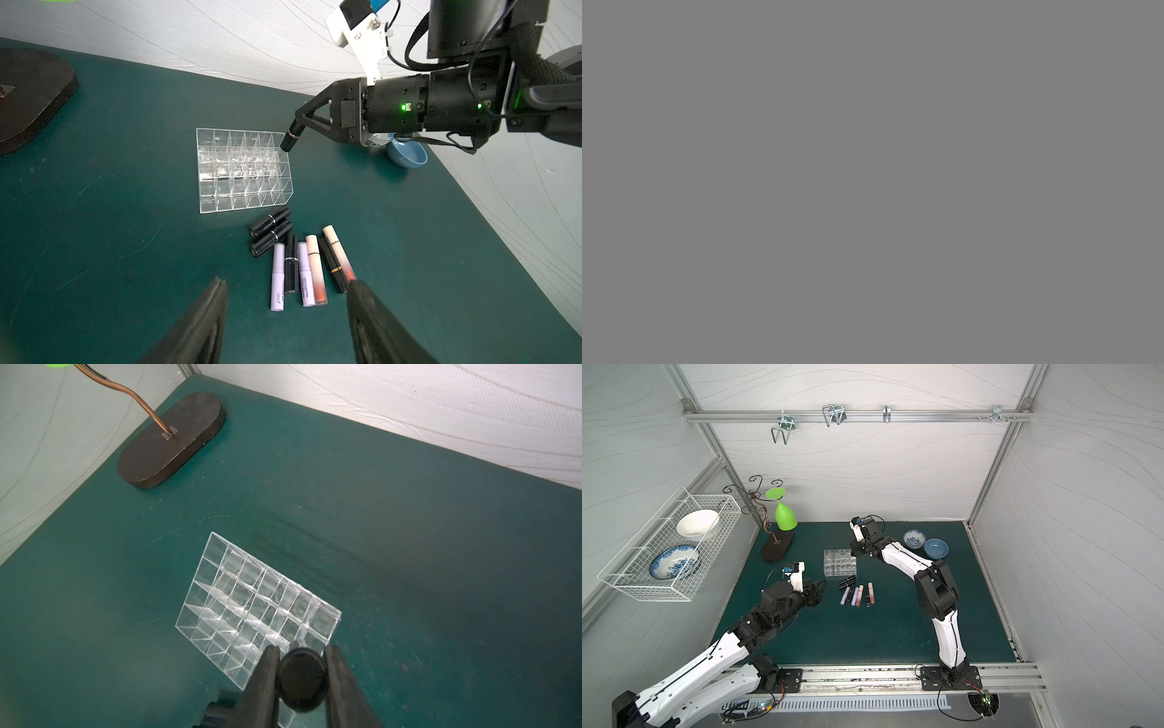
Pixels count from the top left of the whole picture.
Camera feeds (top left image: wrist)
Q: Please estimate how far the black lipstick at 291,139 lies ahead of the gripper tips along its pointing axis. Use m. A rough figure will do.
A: 0.22 m
